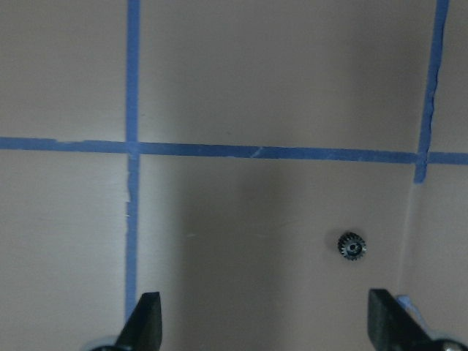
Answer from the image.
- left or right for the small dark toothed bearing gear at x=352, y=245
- right
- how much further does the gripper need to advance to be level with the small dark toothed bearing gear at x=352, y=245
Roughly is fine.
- approx. 0.13 metres
